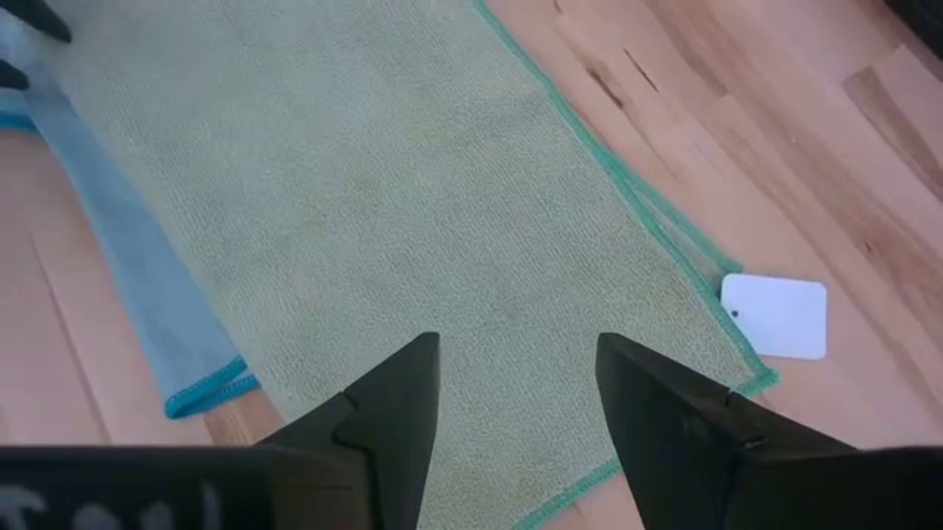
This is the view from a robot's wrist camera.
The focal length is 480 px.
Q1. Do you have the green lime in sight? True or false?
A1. false

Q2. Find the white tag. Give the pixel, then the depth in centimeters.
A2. (778, 318), 22 cm

